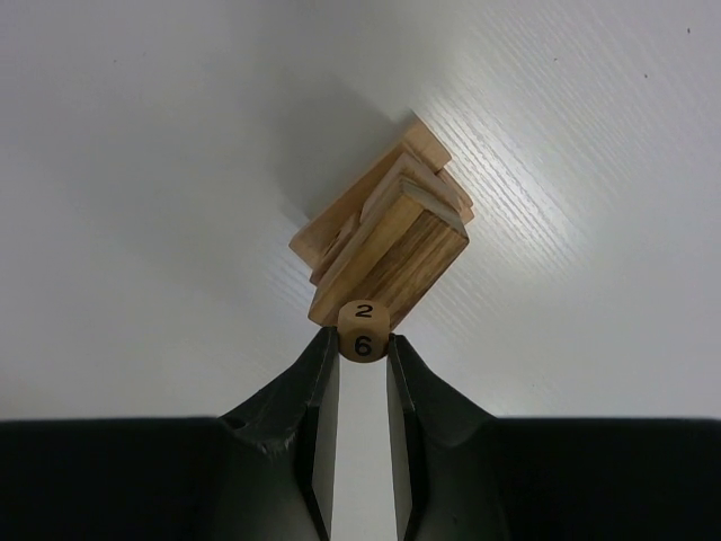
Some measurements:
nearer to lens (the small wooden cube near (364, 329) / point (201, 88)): small wooden cube near (364, 329)
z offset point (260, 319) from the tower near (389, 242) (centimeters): 11.9
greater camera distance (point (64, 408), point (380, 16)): point (64, 408)
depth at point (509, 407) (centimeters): 29.0
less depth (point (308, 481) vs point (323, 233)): point (308, 481)
